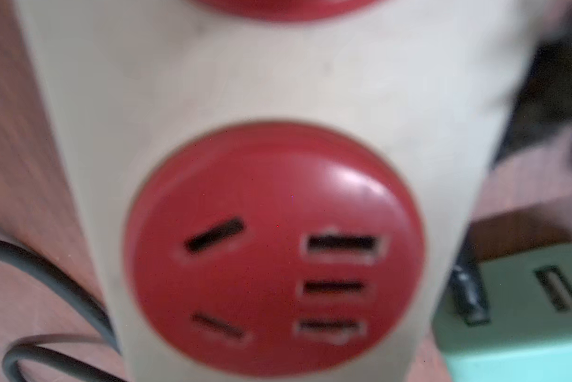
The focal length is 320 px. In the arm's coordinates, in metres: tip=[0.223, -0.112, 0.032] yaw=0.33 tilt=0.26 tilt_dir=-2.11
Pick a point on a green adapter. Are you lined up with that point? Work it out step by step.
Green adapter: at (544, 345)
Going straight down, the gripper lands at: (279, 293)
Offset right in the image ≈ 0.060 m
Offset up in the image ≈ 0.031 m (as if seen from straight overhead; perspective puts the point's pixel below the landing spot)
Image right, in the arm's axes = (cos(yaw), sin(yaw)) = (cos(0.33), sin(0.33)) = (0.946, 0.324)
Image up, in the arm's axes = (-sin(yaw), cos(yaw)) = (-0.324, 0.946)
Move = offset right · image right + offset up · image up = 0.060 · (0.946, 0.324) + 0.031 · (-0.324, 0.946) = (0.047, 0.049) m
New position = tip + move = (0.223, -0.112) + (0.047, 0.049) = (0.270, -0.063) m
Distance to move = √(0.047² + 0.049²) = 0.068 m
Lined up (within 0.02 m)? 0.068 ≥ 0.02, so no
